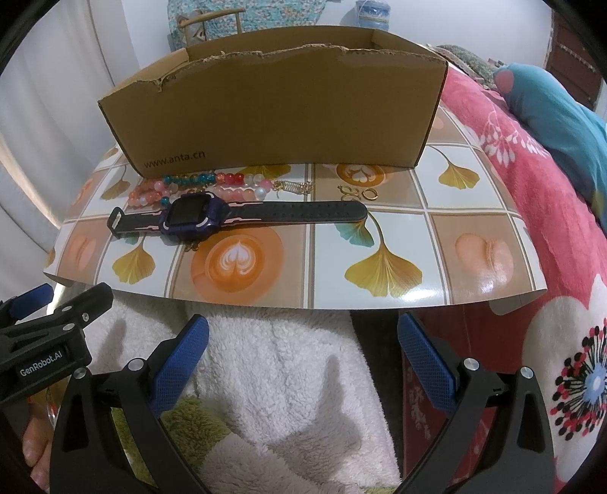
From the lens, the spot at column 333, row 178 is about 18.3 centimetres away.
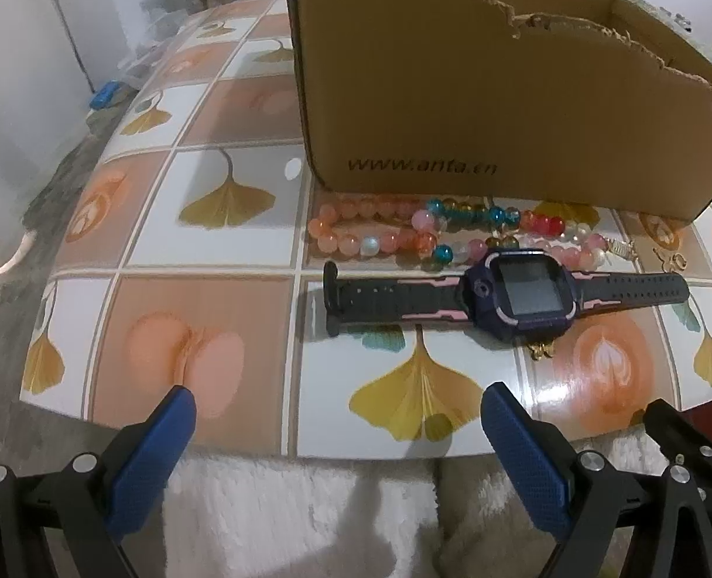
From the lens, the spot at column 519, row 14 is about 9.2 centimetres away.
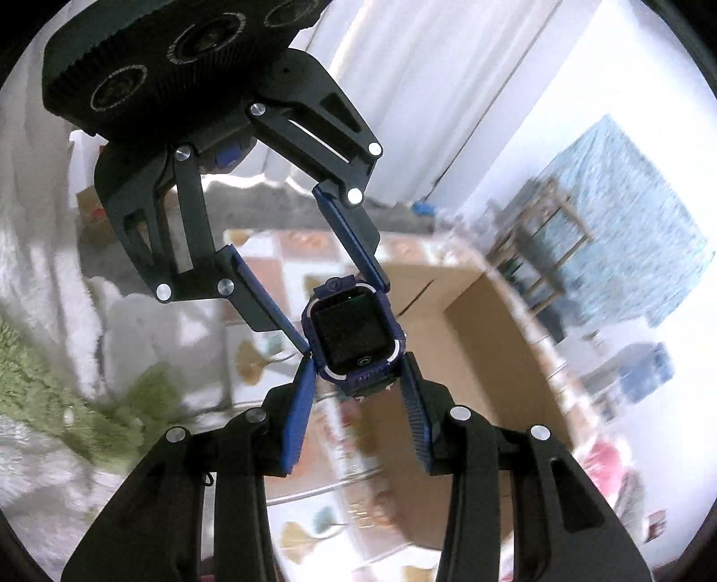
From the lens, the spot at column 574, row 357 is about 137.8 centimetres away.
